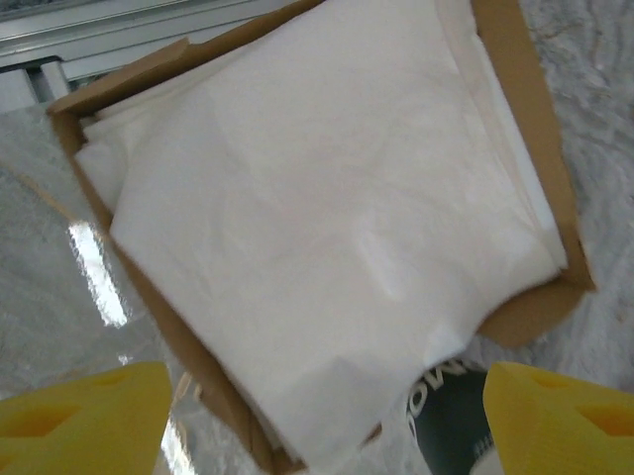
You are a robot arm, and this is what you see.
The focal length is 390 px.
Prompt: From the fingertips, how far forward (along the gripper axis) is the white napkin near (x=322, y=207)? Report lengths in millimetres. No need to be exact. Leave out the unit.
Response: 122

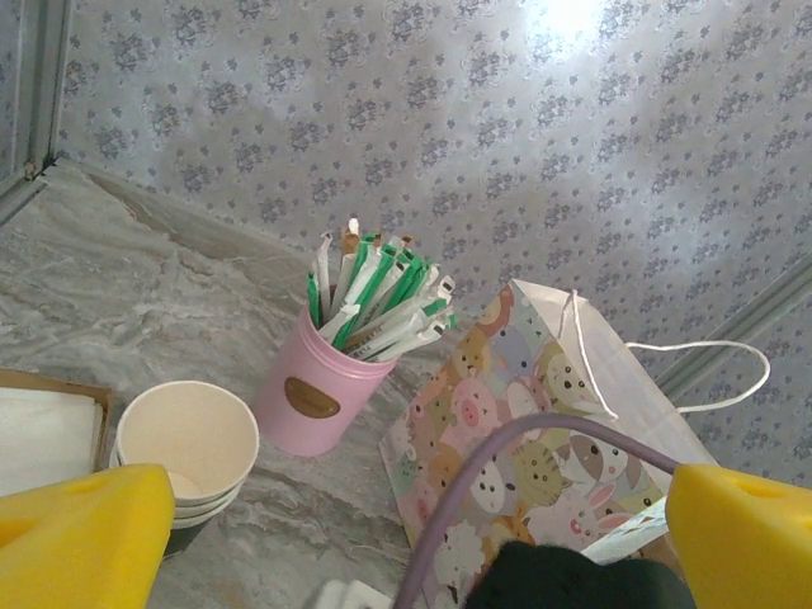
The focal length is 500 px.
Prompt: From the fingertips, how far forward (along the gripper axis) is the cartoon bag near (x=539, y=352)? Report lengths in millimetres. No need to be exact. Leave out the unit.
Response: 287

